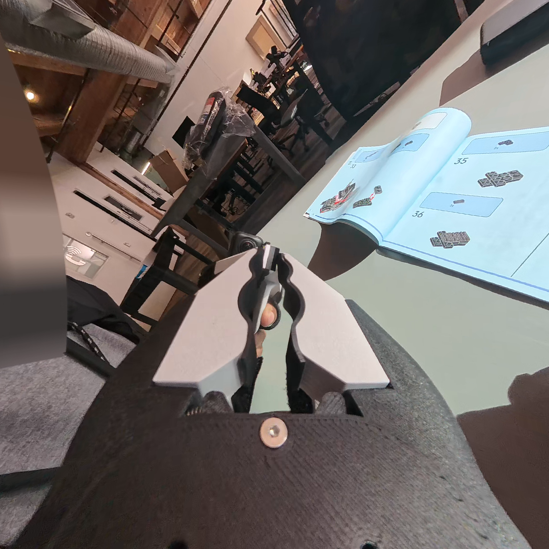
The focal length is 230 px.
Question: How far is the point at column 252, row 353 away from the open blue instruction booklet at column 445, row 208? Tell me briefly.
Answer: About 20.8 centimeters.

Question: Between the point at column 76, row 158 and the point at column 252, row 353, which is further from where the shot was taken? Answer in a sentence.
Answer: The point at column 76, row 158 is more distant.

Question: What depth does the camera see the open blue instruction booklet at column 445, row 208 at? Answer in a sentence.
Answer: It's 19.4 centimeters away.

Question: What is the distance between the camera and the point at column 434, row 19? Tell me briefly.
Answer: Maybe 82.2 centimeters.

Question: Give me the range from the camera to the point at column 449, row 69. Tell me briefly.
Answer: Close to 29.2 centimeters.

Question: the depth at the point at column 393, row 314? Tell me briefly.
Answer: 18.3 centimeters.

